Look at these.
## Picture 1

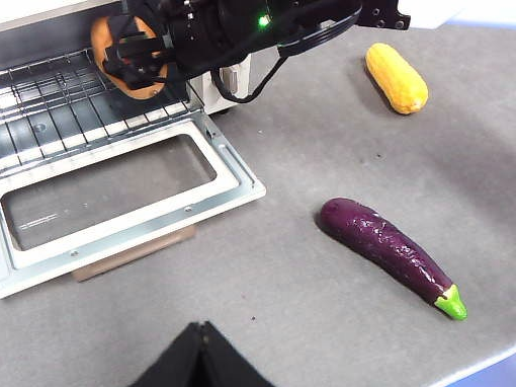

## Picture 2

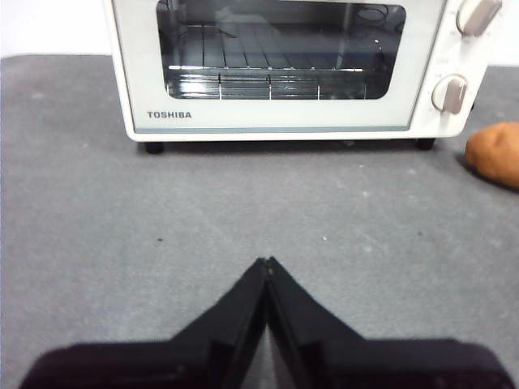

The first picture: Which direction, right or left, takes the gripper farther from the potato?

Right.

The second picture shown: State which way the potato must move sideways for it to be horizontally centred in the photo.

Left.

